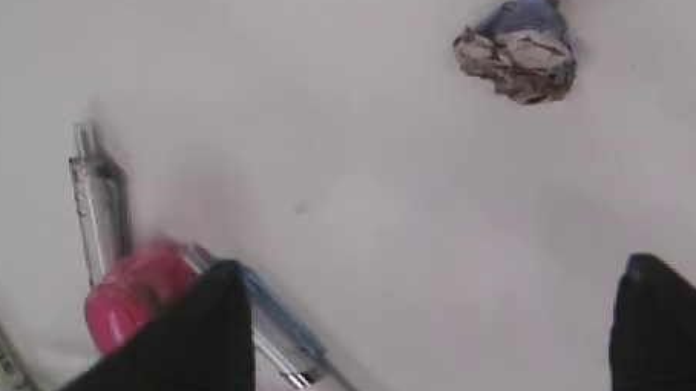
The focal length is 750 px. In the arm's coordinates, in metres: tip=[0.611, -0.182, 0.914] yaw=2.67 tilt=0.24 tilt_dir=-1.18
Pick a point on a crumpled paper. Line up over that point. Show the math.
Crumpled paper: pixel (518, 48)
Spot straight below the gripper: (492, 99)
Offset right in the picture ≈ 0.008 m
Offset up in the picture ≈ 0.020 m
Picture right, in the arm's axes = (cos(yaw), sin(yaw)) = (cos(2.67), sin(2.67)) = (-0.891, 0.454)
Picture up, in the arm's axes = (-sin(yaw), cos(yaw)) = (-0.454, -0.891)
Move = offset right · picture right + offset up · picture up = 0.008 · (-0.891, 0.454) + 0.020 · (-0.454, -0.891) = (-0.016, -0.014) m
Target = tip + move = (0.611, -0.182) + (-0.016, -0.014) = (0.595, -0.196) m
Length of the move = √((-0.016)² + (-0.014)²) = 0.021 m
Lined up to begin with (within 0.02 m)? 0.021 ≥ 0.02, so no
